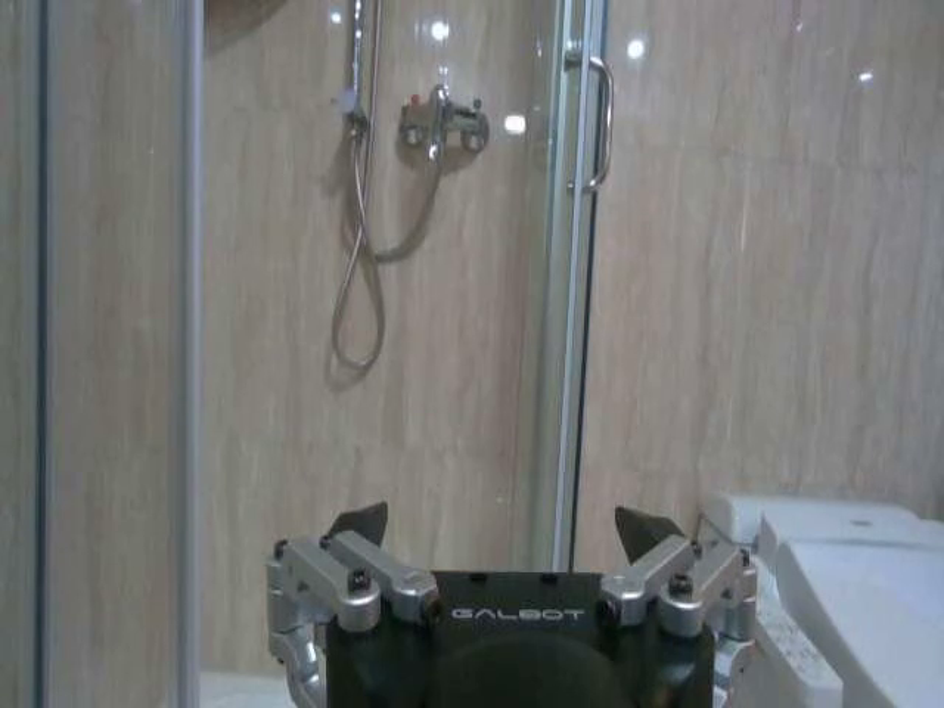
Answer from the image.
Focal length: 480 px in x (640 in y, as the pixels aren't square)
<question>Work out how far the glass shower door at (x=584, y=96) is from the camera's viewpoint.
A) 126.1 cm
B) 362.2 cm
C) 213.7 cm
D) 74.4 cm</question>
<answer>D</answer>
